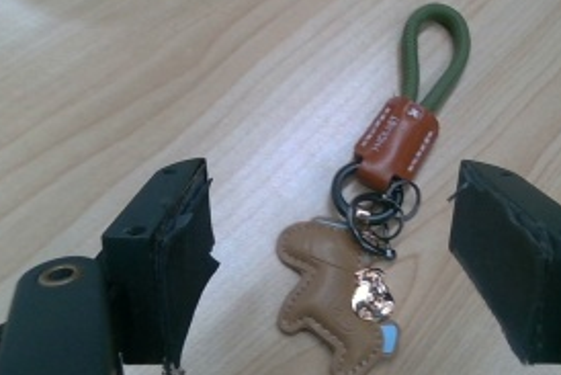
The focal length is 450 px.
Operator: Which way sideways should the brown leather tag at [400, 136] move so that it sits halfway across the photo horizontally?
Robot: left
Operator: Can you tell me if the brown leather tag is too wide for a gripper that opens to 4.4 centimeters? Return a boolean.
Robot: false
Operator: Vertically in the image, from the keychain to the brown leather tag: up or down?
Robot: up
